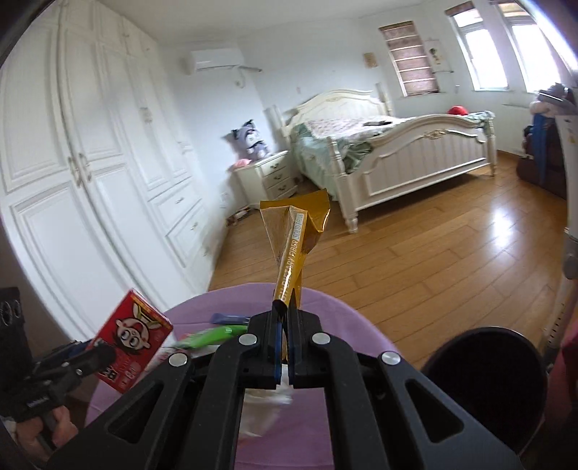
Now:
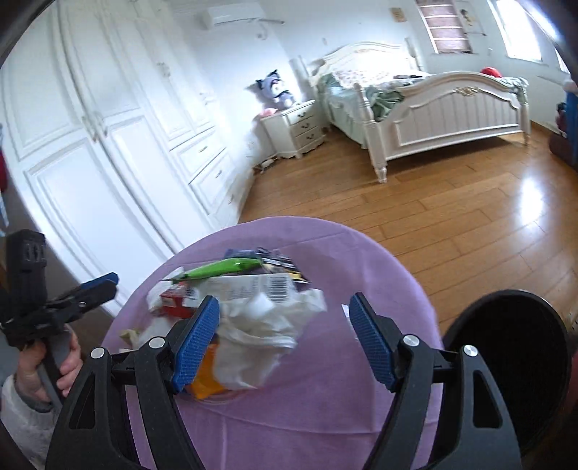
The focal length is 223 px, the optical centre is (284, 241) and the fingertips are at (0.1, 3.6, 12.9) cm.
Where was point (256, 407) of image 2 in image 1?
[260, 451]
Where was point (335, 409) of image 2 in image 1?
[325, 446]
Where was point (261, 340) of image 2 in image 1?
[262, 400]
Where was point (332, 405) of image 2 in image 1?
[323, 443]
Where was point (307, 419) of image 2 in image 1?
[303, 456]
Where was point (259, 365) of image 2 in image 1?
[261, 418]
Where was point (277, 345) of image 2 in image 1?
[276, 403]
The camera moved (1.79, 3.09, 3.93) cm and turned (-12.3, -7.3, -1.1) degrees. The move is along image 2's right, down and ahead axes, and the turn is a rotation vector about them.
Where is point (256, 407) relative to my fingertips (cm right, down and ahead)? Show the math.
Match in image 1: (260, 451)
Lens distortion: too large to triangulate
Depth by eye ≈ 16.8 cm
Right of the camera ≈ -2.6 cm
Down from the camera ≈ 15.8 cm
Offset = (right, down, depth) - fingertips = (-2.6, 15.8, 16.8) - (0.1, 3.6, 12.9) = (-2.7, 12.2, 3.9) cm
Between the fingers? no
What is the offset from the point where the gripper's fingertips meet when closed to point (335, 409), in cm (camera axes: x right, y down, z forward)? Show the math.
Match in image 1: (325, 446)
Lens distortion: too large to triangulate
Depth by eye ≈ 14.2 cm
Right of the camera ≈ 4.2 cm
Down from the camera ≈ 13.8 cm
Offset = (right, down, depth) - fingertips = (4.2, 13.8, 14.2) - (0.1, 3.6, 12.9) = (4.1, 10.2, 1.3) cm
Between the fingers? no
